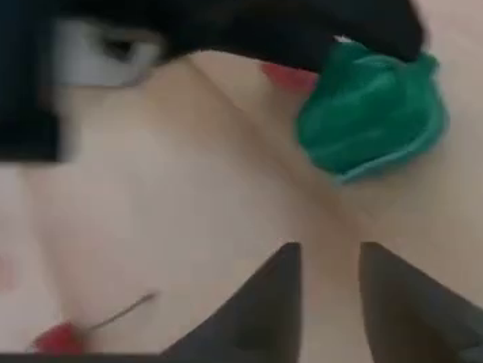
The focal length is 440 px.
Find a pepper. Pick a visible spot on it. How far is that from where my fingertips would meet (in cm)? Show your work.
Where the fingertips would meet: at (337, 256), depth ≈ 10.9 cm
Pepper: at (373, 110), depth ≈ 15.7 cm
Ahead = object depth - fingertip depth = 15.7 - 10.9 = 4.8 cm
Right of the fingertips ≈ 1.8 cm
Down from the fingertips ≈ -4.3 cm
Distance = √(ahead² + right² + down²) = √(4.8² + 1.8² + (-4.3)²) = 6.7 cm
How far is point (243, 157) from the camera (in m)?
0.217
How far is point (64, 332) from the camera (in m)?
0.207
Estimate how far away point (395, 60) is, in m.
0.155
